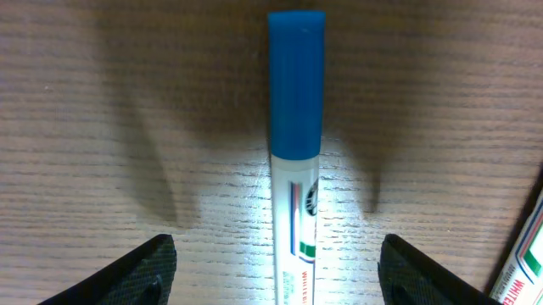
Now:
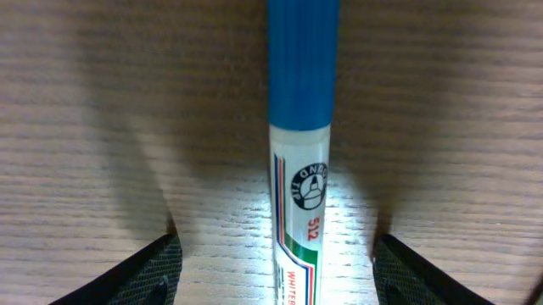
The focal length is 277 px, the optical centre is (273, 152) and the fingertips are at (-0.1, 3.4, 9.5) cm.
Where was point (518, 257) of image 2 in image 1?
[469, 259]
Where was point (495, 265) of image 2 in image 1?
[451, 266]
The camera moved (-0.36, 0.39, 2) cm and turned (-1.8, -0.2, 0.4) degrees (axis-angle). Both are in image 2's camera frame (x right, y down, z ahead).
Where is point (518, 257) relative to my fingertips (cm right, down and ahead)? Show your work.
In image 1: (469, 259)
Lens distortion: small
Corrected for the turn = (469, 259) rotated by (1.8, 0.2, -0.4) degrees = (469, 248)
Parallax in x = 469 - 518 = -49 px
Pixels from centre = 469 - 273 = 196 px
Depth = (focal length * move right - pixels from centre * move ahead) / parallax = (277 * (-0.36) - 196 * 2) / (-49) = (-99.72 - 392) / (-49) = -491.72 / (-49) = 10.0 cm
Right of the camera ~ 9.0 cm
Down from the camera ~ 3.8 cm
From the fingertips = (right, down, depth) - fingertips = (9.0, 3.8, 10.0) - (-0.1, 3.4, 9.5) = (9.1, 0.4, 0.5) cm
Between the fingers? no
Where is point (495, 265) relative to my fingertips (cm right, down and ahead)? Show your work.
In image 1: (451, 266)
Lens distortion: small
Corrected for the turn = (451, 266) rotated by (1.8, 0.2, -0.4) degrees = (451, 255)
Parallax in x = 451 - 495 = -44 px
Pixels from centre = 451 - 273 = 178 px
Depth = (focal length * move right - pixels from centre * move ahead) / parallax = (277 * (-0.36) - 178 * 2) / (-44) = (-99.72 - 356) / (-44) = -455.72 / (-44) = 10.4 cm
Right of the camera ~ 8.5 cm
Down from the camera ~ 4.3 cm
From the fingertips = (right, down, depth) - fingertips = (8.5, 4.3, 10.4) - (-0.1, 3.4, 9.5) = (8.6, 0.9, 0.9) cm
Between the fingers? no
